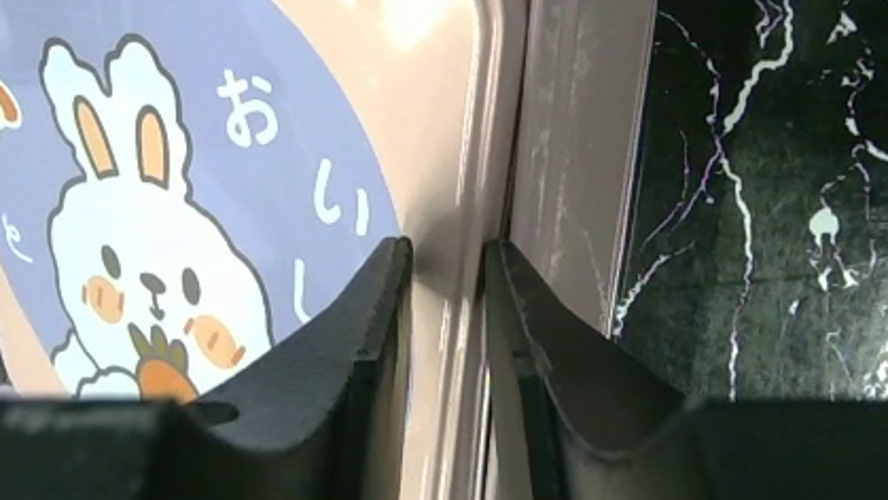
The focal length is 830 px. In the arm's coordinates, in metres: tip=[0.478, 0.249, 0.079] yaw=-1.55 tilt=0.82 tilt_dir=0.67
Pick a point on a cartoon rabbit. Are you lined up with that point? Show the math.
Cartoon rabbit: at (162, 299)
Spot straight below the gripper: (445, 256)
Error right in the image ~ -0.089 m
Error up in the image ~ -0.031 m
Image right, in the arm's axes = (cos(yaw), sin(yaw)) = (cos(-1.55), sin(-1.55)) = (0.021, -1.000)
Image up, in the arm's axes = (-sin(yaw), cos(yaw)) = (1.000, 0.021)
Move = error right * image right + error up * image up = -0.089 * (0.021, -1.000) + (-0.031) * (1.000, 0.021) = (-0.033, 0.088) m
New position = tip + move = (0.478, 0.249) + (-0.033, 0.088) = (0.445, 0.337) m
Length of the move = sqrt((-0.033)**2 + 0.088**2) = 0.094 m
Lined up (within 0.02 m)? 0.094 >= 0.02, so no
